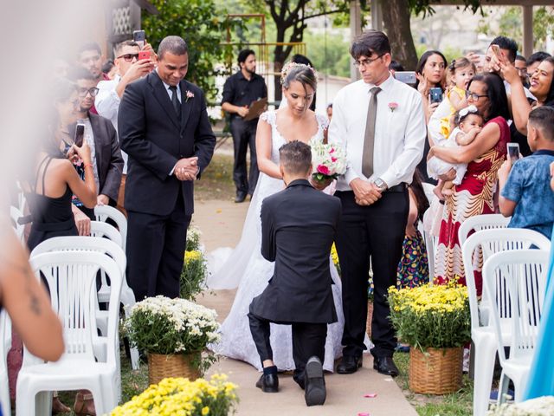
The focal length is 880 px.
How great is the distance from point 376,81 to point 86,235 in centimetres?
209

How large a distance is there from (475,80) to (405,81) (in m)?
1.37

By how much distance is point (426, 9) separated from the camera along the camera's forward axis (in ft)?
47.0

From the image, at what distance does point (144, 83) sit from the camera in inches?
228

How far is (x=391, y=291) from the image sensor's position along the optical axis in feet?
17.8

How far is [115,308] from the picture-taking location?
14.3ft

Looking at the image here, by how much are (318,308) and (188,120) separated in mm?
1754

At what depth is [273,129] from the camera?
20.4 ft

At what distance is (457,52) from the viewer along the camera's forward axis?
36.3 m

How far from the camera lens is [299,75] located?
584 cm

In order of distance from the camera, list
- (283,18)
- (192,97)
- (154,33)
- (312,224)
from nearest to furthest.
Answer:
1. (312,224)
2. (192,97)
3. (154,33)
4. (283,18)

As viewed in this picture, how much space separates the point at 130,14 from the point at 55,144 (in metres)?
8.43

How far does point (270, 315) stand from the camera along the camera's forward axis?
5.00 meters

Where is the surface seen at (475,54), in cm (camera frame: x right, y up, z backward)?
(184, 142, -812)

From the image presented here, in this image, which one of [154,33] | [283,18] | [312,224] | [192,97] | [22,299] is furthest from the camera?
[283,18]

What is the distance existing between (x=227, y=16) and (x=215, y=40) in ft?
3.13

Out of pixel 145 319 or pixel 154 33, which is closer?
pixel 145 319

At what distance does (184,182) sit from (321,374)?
174cm

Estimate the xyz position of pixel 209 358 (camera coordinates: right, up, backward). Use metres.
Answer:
(-0.39, -0.87, -5.10)

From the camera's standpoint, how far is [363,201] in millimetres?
5371

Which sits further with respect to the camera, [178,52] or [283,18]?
[283,18]

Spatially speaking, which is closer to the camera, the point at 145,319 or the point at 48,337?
the point at 48,337

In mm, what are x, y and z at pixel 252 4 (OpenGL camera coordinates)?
(-667, 5488, -23703)
